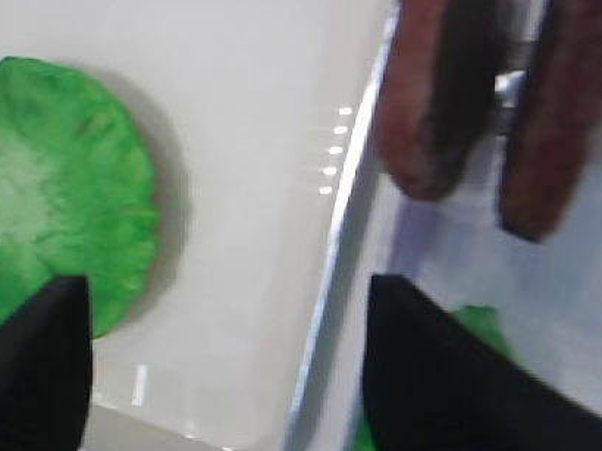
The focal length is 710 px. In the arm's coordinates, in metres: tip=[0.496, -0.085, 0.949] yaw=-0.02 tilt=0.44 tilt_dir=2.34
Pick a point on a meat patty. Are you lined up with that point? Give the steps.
Meat patty: pixel (588, 9)
Going straight down, the gripper lands at: (349, 216)
Error right in the image ≈ 0.063 m
Error up in the image ≈ 0.059 m
Image right, in the arm's axes = (cos(yaw), sin(yaw)) = (cos(-0.02), sin(-0.02)) = (1.000, -0.020)
Image up, in the arm's axes = (-sin(yaw), cos(yaw)) = (0.020, 1.000)
Move = error right × image right + error up × image up = 0.063 × (1.000, -0.020) + 0.059 × (0.020, 1.000) = (0.064, 0.058) m
New position = tip + move = (0.496, -0.085) + (0.064, 0.058) = (0.560, -0.027) m
Distance to move = √(0.064² + 0.058²) = 0.086 m
Lined up (within 0.02 m)? 0.086 ≥ 0.02, so no
